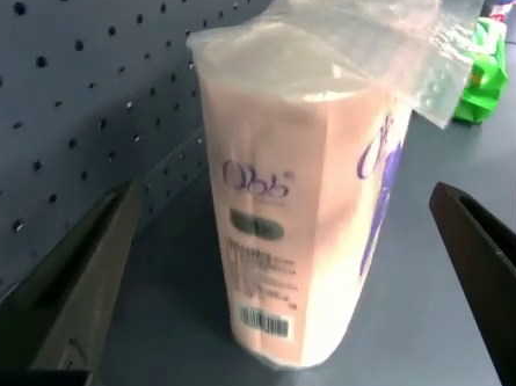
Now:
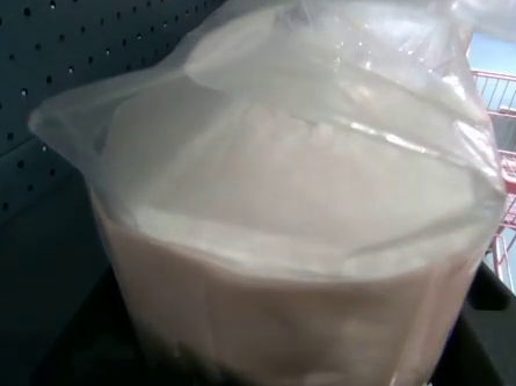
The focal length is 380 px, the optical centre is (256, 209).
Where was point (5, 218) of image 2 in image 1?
[166, 204]
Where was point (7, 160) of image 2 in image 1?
[175, 152]
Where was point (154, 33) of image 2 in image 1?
hidden
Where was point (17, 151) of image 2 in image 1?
[182, 144]
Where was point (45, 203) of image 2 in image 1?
[195, 191]
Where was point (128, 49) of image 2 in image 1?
hidden
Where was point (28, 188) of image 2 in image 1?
[182, 177]
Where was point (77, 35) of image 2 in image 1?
hidden
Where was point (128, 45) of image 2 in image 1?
hidden
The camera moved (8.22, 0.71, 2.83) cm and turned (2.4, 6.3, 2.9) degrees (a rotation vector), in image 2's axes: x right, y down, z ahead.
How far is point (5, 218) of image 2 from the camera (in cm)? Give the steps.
Match in image 1: (166, 204)
Lens distortion: small
With the camera's turn undone = (166, 204) rotated by (-2.4, -6.3, -2.9) degrees = (121, 226)
Disparity in x = 121 - 5 = 116 px
Pixels from centre = 121 - 256 = -135 px
Depth = (focal length · move right - pixels from centre · move ahead) / disparity = (380 · 8.22 - (-135) · 2.83) / 116 = (3123.6 - (-382.05)) / 116 = 3505.65 / 116 = 30.2 cm
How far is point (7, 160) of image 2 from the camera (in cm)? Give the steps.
Match in image 1: (175, 152)
Lens distortion: small
With the camera's turn undone = (175, 152) rotated by (-2.4, -6.3, -2.9) degrees = (128, 172)
Disparity in x = 128 - 7 = 121 px
Pixels from centre = 128 - 256 = -128 px
Depth = (focal length · move right - pixels from centre · move ahead) / disparity = (380 · 8.22 - (-128) · 2.83) / 121 = (3123.6 - (-362.24)) / 121 = 3485.84 / 121 = 28.8 cm
